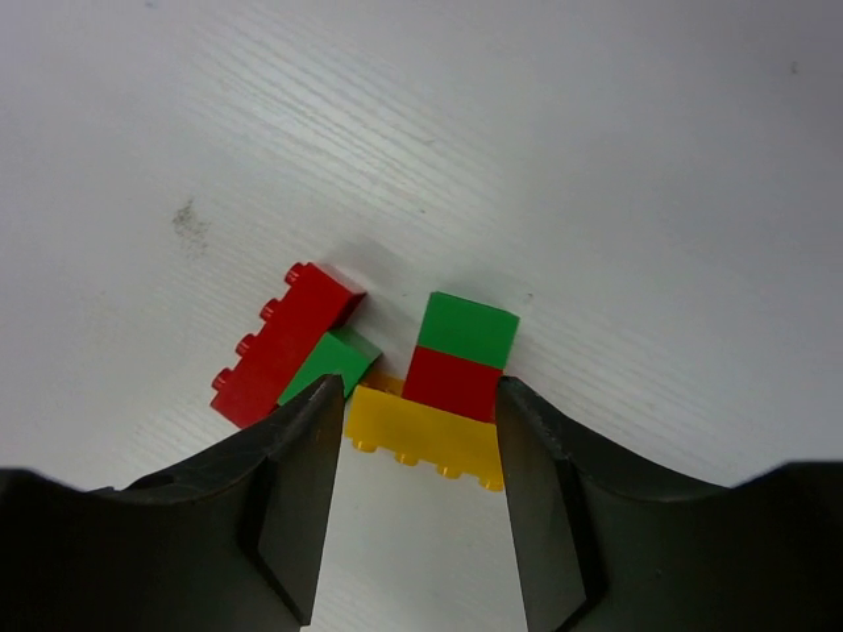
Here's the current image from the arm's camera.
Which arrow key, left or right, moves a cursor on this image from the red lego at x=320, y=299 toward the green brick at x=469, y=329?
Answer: right
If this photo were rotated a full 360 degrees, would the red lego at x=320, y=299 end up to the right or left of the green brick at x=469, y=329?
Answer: left
